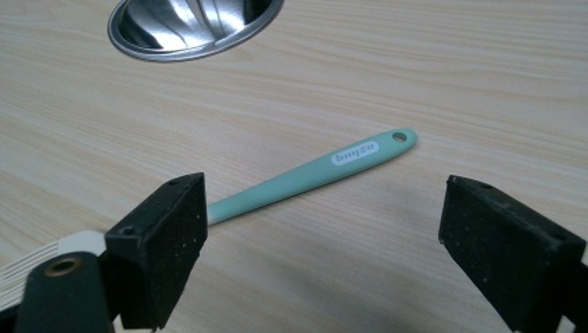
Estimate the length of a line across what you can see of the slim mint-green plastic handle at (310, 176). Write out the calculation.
Real size: about 1.3 cm
Edges: (306, 164), (315, 188)
Size in the image = sqrt((315 - 306)^2 + (188 - 164)^2) = 26 px
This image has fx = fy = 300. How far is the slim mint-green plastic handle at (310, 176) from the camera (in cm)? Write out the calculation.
Depth = focal length * real size / size in the image = 300 * 1.3 / 26 = 15.0 cm
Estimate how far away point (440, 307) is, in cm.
11.5
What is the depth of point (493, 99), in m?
0.166
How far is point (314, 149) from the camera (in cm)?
16.2
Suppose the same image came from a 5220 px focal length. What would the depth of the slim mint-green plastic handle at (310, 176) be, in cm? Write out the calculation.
Depth = focal length * real size / size in the image = 5220 * 1.3 / 26 = 261.0 cm
